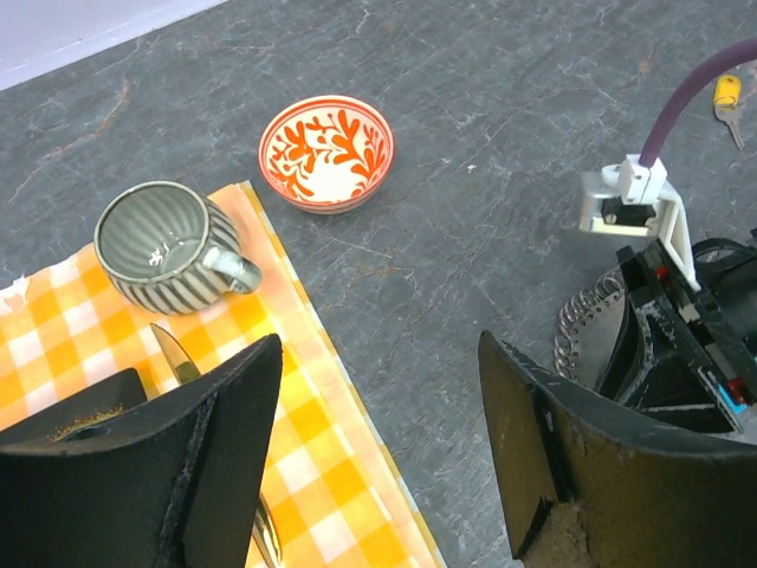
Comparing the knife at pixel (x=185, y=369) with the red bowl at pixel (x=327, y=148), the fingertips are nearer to the knife.
